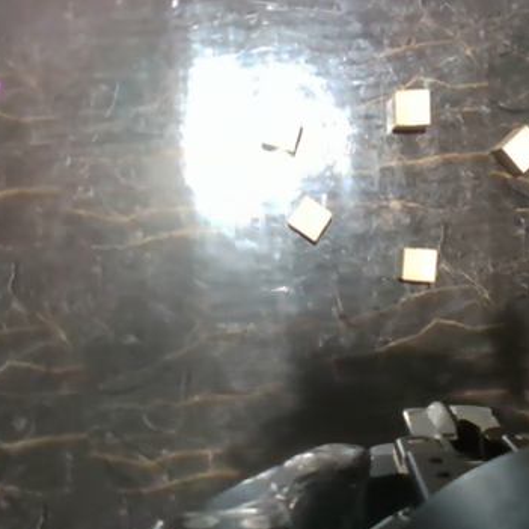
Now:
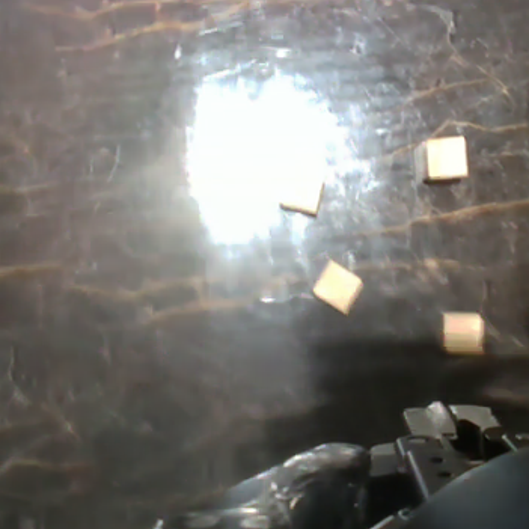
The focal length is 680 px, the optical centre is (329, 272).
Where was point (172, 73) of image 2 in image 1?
[169, 20]
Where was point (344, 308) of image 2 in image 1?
[315, 239]
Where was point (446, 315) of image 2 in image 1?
[407, 251]
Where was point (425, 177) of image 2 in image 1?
[394, 125]
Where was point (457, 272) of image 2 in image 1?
[418, 213]
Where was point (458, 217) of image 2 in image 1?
[422, 165]
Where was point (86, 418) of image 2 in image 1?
[78, 328]
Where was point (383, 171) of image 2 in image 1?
[357, 119]
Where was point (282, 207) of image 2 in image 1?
[264, 146]
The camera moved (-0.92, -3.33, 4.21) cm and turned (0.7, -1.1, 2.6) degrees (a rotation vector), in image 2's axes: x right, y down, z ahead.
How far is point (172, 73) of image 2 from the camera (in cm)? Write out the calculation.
Match in image 1: (169, 20)
Lens distortion: small
Without the rotation = (169, 20) rotated by (-0.7, 1.1, -2.6) degrees = (172, 38)
Parallax in y = 38 − 73 = -35 px
Pixels from centre = 38 − 272 = -234 px
Depth = (focal length × move down − pixels from centre × move ahead) ÷ parallax = (680 × (-3.33) − (-234) × 4.21) ÷ (-35) = (-2264.4 − (-985.14)) ÷ (-35) = -1279.26 ÷ (-35) = 36.6 cm
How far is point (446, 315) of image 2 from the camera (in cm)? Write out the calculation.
Match in image 1: (407, 251)
Lens distortion: small
Without the rotation = (407, 251) rotated by (-0.7, 1.1, -2.6) degrees = (419, 255)
Parallax in y = 255 − 315 = -60 px
Pixels from centre = 255 − 272 = -17 px
Depth = (focal length × move down − pixels from centre × move ahead) ÷ parallax = (680 × (-3.33) − (-17) × 4.21) ÷ (-60) = (-2264.4 − (-71.57)) ÷ (-60) = -2192.83 ÷ (-60) = 36.5 cm
